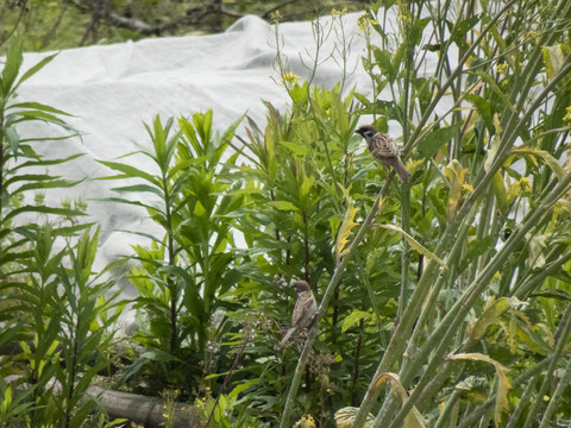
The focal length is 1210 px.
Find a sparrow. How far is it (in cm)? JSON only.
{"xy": [301, 309], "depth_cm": 209.0}
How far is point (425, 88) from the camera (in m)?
2.193
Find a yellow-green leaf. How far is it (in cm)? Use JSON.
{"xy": [415, 245], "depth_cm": 193.8}
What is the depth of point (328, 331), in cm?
276.7
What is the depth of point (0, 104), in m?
2.921
